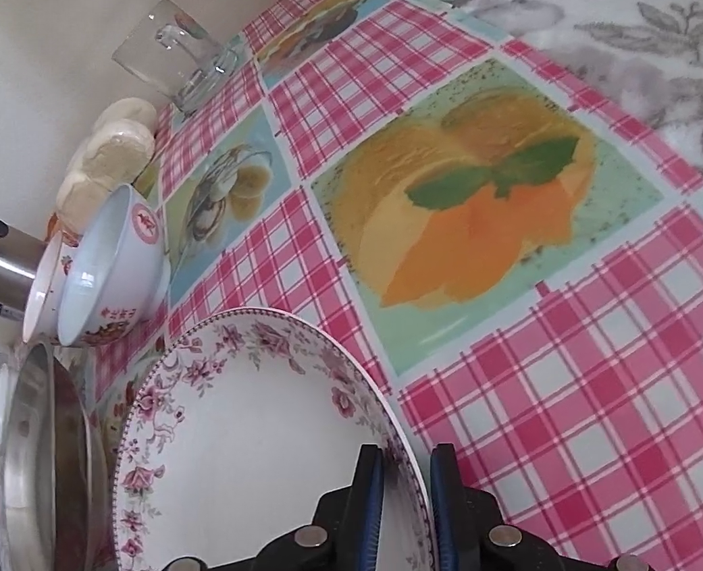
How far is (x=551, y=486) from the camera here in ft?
0.320

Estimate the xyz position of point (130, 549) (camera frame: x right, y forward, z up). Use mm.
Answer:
(-120, 160, -128)

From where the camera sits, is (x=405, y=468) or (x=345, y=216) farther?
(x=345, y=216)

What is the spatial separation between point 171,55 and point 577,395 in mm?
430

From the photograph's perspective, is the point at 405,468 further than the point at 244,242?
No

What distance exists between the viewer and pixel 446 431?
123 mm

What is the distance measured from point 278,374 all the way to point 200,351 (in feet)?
0.140

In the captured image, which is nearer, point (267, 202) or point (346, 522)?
point (346, 522)

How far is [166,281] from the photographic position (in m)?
0.269

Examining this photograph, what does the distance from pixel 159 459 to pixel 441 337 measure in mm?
153

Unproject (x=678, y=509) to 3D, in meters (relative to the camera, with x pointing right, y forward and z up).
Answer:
(0.087, 0.073, -0.058)

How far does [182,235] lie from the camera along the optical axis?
28.2cm

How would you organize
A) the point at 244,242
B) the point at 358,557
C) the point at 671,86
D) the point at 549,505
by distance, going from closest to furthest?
the point at 358,557
the point at 549,505
the point at 671,86
the point at 244,242

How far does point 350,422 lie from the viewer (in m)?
0.133

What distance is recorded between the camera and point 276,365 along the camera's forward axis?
0.517ft

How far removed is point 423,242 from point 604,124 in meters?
0.088

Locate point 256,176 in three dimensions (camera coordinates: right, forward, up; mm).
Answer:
(-60, 249, 69)

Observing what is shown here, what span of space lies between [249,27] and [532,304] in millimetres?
497

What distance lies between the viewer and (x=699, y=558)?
6.3 cm

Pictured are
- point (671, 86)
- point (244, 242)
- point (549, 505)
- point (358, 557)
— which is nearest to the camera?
point (358, 557)

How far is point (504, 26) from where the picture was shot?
0.609 ft

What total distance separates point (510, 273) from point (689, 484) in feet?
0.291

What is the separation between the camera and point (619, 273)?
0.361ft
